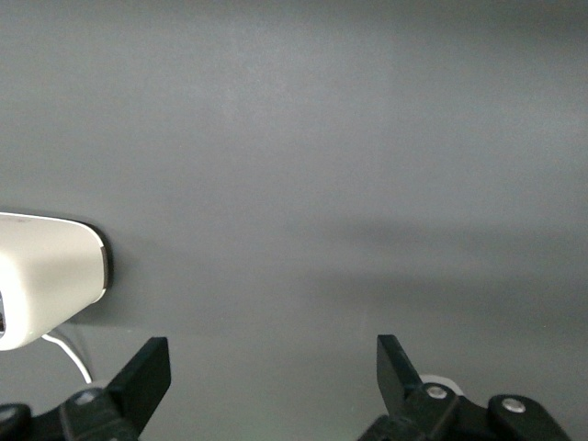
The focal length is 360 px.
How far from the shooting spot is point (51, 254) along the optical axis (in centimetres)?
45.3

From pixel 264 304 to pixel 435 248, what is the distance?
0.876ft

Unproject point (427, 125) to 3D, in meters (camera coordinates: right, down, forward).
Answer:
(0.173, -0.131, 0.468)

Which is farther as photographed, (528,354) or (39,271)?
(528,354)

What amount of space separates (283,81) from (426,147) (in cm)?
21.1

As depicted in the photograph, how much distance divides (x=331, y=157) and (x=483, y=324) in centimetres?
33.4

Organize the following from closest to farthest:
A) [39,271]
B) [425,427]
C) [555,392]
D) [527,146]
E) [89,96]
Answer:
[425,427] → [39,271] → [527,146] → [89,96] → [555,392]

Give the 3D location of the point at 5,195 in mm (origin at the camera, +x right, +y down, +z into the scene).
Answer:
(-455, -46, 552)

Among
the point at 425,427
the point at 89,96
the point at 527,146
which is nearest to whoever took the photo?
the point at 425,427

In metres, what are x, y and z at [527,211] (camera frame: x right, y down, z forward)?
(0.315, -0.017, 0.481)

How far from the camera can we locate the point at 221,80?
48.1cm

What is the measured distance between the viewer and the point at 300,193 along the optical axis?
50.6cm

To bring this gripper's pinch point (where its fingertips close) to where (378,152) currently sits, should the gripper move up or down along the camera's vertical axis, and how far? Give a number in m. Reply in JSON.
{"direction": "up", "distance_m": 0.159}

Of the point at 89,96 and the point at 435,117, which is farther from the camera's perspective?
the point at 89,96

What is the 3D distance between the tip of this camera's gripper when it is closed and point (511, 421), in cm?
9.9

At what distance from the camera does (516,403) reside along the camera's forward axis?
3.79 inches

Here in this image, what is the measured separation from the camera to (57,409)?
106 mm

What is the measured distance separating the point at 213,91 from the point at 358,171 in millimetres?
227

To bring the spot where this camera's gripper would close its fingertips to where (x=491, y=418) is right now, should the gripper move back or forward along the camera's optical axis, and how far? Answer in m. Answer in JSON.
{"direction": "back", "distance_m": 0.067}

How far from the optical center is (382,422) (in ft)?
0.29

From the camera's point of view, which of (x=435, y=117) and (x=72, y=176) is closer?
(x=435, y=117)

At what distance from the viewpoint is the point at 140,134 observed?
1.670 ft

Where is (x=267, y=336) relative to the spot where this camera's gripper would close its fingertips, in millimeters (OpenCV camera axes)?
(-36, 116, 400)

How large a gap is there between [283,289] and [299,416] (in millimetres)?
229

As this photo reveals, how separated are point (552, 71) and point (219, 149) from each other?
17.36 inches

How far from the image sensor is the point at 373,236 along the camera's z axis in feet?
1.67

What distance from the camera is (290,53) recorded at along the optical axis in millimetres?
465
